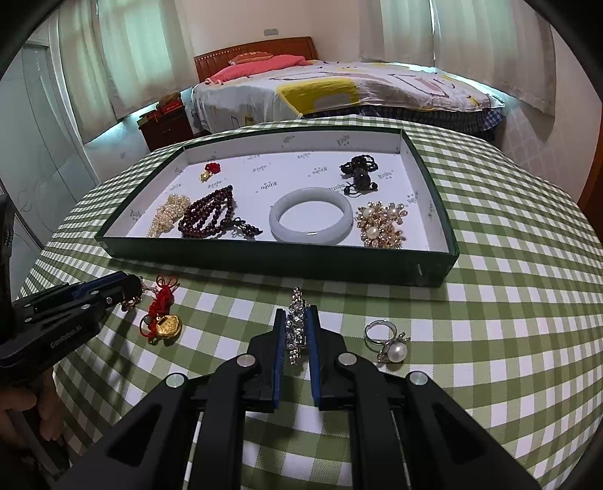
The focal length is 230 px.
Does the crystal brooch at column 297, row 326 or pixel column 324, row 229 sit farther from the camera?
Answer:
pixel column 324, row 229
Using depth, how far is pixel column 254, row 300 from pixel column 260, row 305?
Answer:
about 0.6 centimeters
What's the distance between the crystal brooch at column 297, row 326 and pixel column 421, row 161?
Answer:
about 18.3 centimeters
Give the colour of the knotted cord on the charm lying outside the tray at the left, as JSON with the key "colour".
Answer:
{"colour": "red"}
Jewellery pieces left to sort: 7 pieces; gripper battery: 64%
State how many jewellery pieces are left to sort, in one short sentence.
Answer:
There are 7 pieces left to sort.
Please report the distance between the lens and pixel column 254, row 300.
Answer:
about 15.2 centimeters
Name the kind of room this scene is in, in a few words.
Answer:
A bedroom
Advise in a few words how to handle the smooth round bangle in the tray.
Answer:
Grip gently and avoid knocking it
